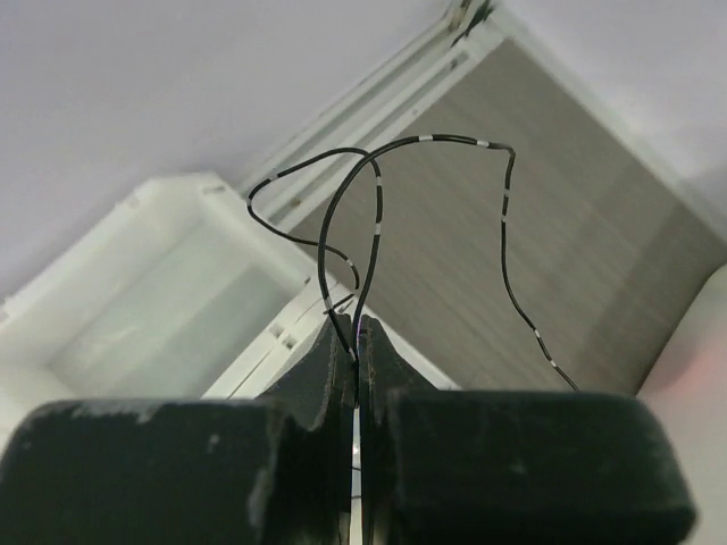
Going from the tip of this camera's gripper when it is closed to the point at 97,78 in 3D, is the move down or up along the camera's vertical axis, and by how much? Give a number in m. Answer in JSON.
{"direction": "up", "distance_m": 0.103}

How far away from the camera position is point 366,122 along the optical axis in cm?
39.0

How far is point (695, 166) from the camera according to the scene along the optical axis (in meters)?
0.418

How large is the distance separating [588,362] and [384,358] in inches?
12.60

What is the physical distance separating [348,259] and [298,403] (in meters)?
0.269

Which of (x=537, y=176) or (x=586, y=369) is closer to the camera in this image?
(x=586, y=369)

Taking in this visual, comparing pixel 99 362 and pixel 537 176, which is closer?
pixel 99 362

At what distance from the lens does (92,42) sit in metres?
0.176

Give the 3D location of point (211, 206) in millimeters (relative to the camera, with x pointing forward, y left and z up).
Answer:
(299, 103, 46)

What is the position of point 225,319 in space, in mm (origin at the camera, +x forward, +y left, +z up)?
(319, 100, -32)

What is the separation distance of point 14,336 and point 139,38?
0.558 feet

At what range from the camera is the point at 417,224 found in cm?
36.6

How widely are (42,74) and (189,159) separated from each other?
0.403ft

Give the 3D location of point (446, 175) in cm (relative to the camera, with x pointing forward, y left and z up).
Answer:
(38.1, -7.0, 8.5)

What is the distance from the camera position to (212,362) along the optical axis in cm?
31.1

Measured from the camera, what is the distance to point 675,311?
0.390 meters

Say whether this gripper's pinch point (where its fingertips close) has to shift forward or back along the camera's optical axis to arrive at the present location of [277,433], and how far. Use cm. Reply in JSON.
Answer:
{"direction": "back", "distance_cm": 11.3}

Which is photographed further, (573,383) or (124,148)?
(573,383)

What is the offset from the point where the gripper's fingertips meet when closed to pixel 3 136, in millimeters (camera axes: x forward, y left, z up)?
(29, 143, 74)

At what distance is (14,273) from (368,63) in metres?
0.308

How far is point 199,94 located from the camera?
25.1 cm

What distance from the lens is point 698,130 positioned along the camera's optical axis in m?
0.396

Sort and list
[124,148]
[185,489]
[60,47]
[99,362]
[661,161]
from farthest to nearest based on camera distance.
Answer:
[661,161] → [99,362] → [124,148] → [60,47] → [185,489]

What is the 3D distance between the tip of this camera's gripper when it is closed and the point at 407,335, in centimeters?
19.9

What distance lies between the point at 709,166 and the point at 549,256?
186mm

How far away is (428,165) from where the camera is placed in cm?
38.0

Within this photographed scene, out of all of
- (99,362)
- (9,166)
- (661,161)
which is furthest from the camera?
(661,161)
